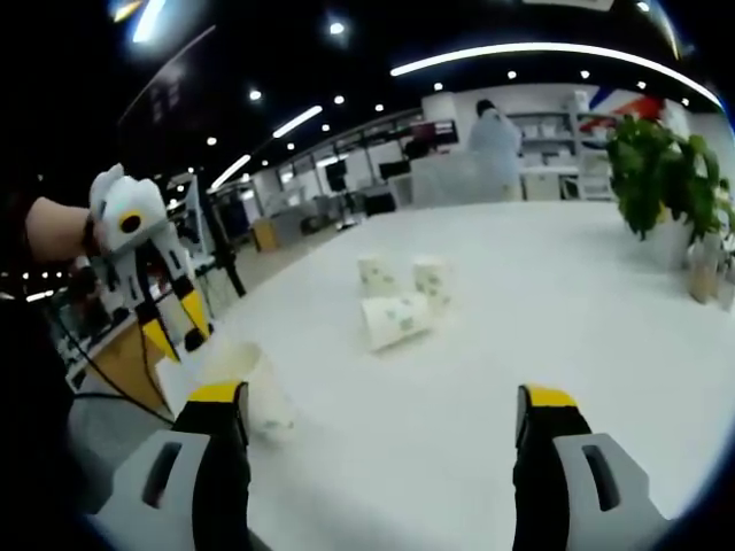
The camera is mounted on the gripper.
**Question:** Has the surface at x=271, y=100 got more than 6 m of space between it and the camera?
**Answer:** no

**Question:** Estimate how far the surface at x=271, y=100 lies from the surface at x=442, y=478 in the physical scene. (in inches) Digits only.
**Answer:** 176.1

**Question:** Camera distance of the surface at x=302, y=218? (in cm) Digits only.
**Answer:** 514.7

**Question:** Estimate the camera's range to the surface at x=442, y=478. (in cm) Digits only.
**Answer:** 14.3

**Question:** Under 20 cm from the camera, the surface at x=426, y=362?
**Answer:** no

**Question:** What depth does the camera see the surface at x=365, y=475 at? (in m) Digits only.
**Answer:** 0.160

